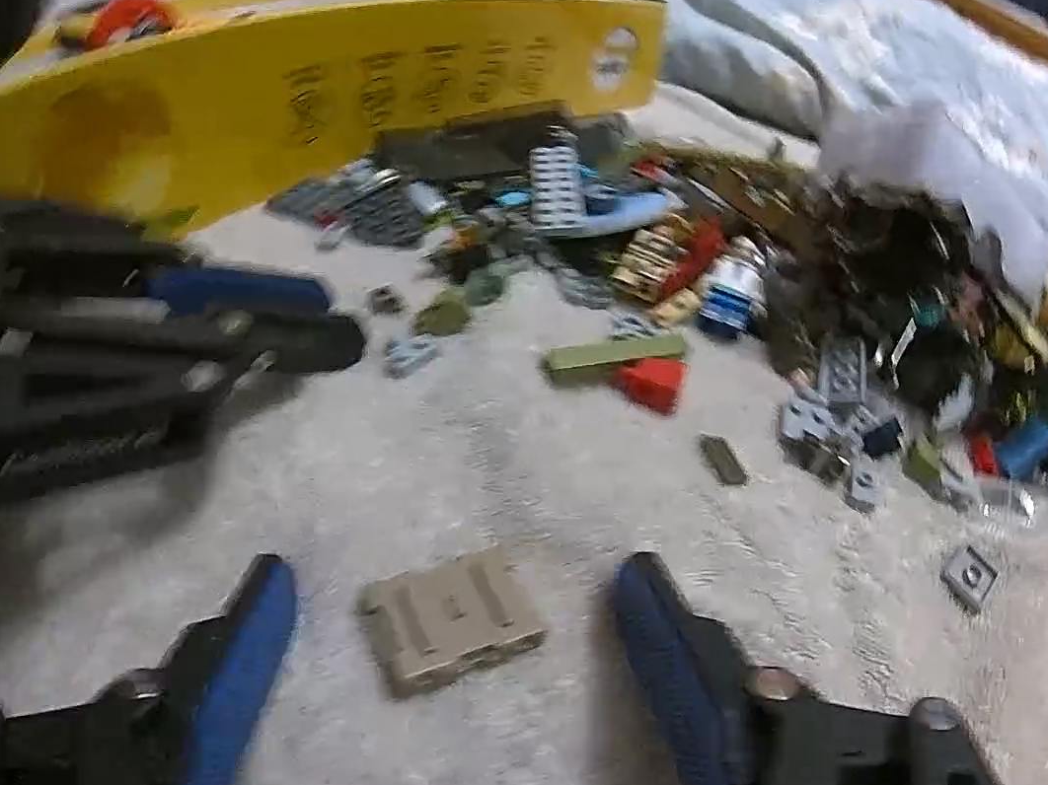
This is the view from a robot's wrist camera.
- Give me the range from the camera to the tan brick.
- About 11.0 centimetres
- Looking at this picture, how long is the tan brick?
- About 3.3 centimetres
